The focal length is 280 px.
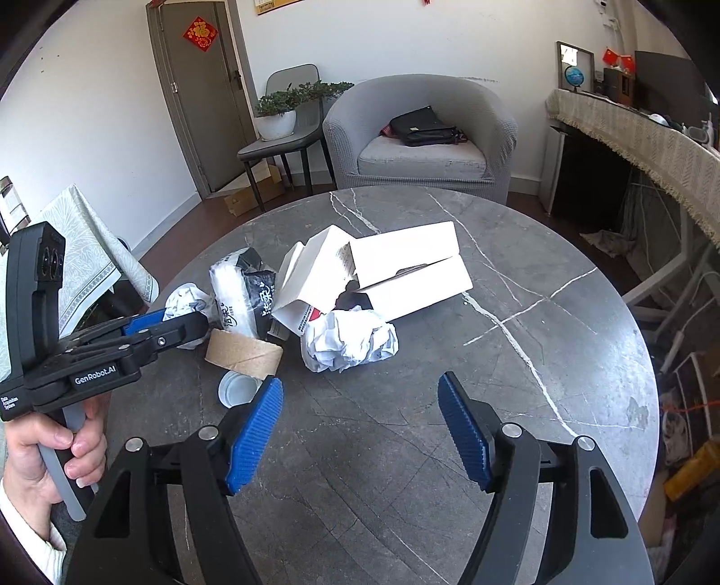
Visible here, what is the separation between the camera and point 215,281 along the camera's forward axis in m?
0.140

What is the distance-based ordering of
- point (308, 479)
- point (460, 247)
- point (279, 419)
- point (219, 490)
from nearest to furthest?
point (219, 490)
point (308, 479)
point (279, 419)
point (460, 247)

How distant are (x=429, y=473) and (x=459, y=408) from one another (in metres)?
0.060

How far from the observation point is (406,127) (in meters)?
1.021

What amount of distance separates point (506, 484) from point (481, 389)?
106 mm

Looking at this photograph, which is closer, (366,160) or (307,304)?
(307,304)

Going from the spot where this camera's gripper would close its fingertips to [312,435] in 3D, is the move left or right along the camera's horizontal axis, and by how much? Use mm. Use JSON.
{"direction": "left", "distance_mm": 28}

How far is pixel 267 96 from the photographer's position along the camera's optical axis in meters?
0.995

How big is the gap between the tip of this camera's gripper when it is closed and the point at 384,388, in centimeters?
3.7

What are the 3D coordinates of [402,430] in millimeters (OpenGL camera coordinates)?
(24, -70, -141)

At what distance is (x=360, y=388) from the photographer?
0.163 meters

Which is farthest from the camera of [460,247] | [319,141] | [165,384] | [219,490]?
[319,141]

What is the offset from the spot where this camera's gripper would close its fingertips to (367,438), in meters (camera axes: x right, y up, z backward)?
(0.004, -0.038, -0.011)

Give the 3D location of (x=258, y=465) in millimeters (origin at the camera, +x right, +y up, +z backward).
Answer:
(-59, -95, -133)

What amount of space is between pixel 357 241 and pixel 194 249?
5.309ft

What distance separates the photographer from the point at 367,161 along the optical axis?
3.046 feet

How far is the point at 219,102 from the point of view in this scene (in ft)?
5.902

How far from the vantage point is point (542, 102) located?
928 mm

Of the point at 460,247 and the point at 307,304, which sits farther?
the point at 460,247

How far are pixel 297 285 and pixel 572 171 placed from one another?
1.478 meters

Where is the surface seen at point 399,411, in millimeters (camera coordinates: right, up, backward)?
(23, -62, -149)

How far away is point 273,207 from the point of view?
157.3 centimetres

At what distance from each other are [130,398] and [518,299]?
1.111 feet

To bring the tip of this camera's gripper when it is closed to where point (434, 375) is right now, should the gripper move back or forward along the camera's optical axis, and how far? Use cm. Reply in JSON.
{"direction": "forward", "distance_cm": 3.2}

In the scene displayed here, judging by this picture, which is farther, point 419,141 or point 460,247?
point 419,141

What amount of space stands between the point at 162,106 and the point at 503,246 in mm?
2511

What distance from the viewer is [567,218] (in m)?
1.126
